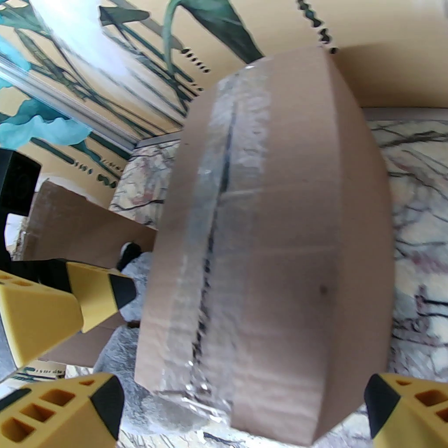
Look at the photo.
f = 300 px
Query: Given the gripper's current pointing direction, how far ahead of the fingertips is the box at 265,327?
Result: 2.9 centimetres
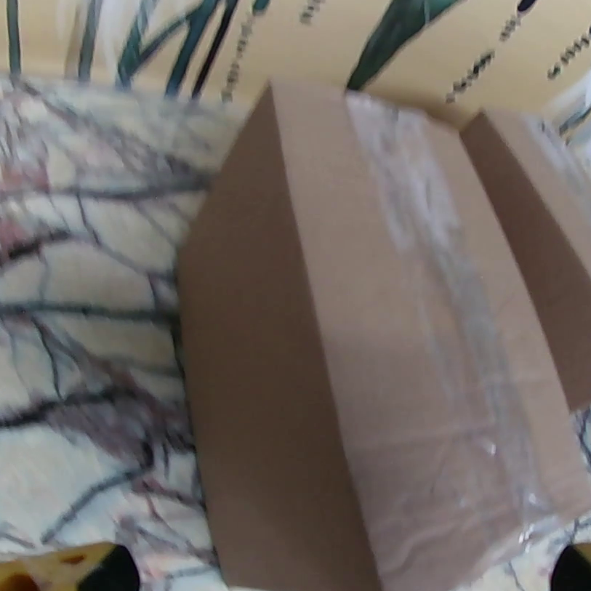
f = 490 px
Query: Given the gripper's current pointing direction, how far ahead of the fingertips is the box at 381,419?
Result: 6.7 centimetres
